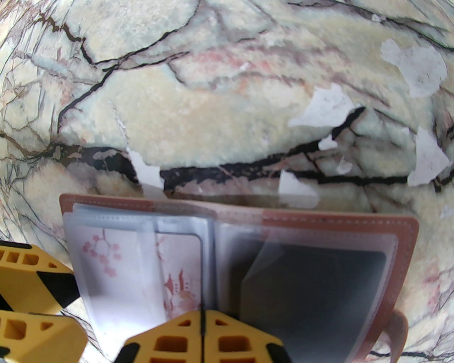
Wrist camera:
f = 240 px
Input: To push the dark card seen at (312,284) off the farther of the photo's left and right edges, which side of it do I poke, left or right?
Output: right
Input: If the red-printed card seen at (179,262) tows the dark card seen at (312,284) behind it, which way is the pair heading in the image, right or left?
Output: left
